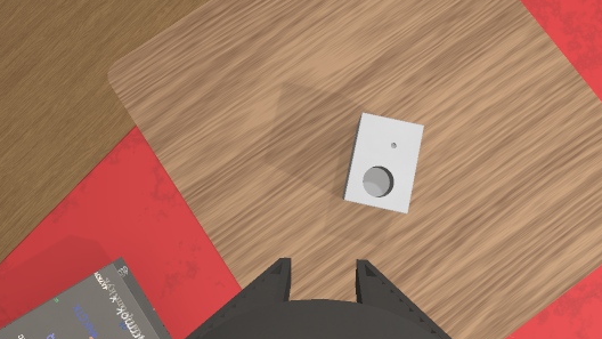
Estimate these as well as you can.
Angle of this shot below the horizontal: 85 degrees
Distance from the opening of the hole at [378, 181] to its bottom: 1.0 inches
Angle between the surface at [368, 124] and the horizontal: 0 degrees
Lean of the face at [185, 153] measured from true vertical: 90 degrees
